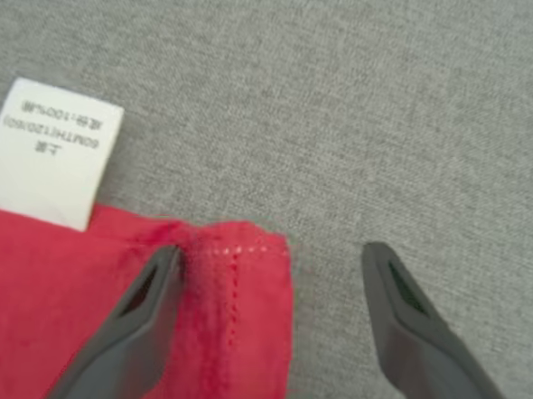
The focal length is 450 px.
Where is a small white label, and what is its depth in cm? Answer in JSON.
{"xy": [56, 129], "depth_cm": 10.7}
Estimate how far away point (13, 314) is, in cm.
10.1
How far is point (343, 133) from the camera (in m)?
0.130
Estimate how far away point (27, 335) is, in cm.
10.0
